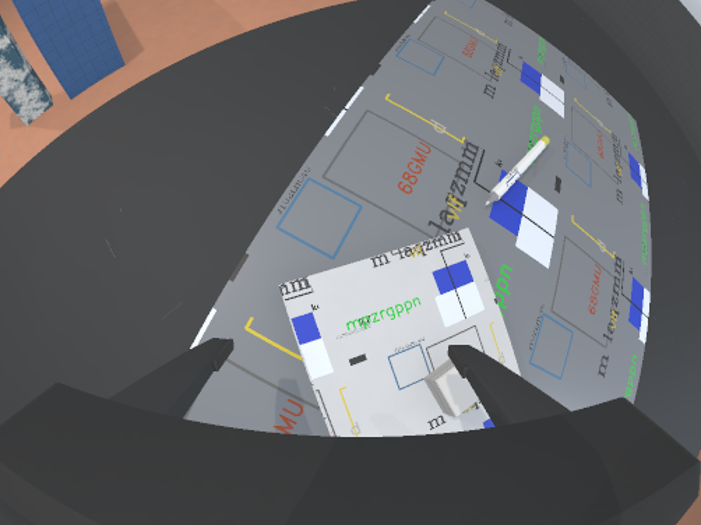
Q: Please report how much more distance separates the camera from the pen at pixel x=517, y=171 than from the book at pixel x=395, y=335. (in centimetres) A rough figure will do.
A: 6
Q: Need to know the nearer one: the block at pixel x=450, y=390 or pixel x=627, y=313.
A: block at pixel x=450, y=390
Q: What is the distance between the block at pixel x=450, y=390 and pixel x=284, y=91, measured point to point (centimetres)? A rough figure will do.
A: 25
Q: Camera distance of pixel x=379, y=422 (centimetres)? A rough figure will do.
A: 18
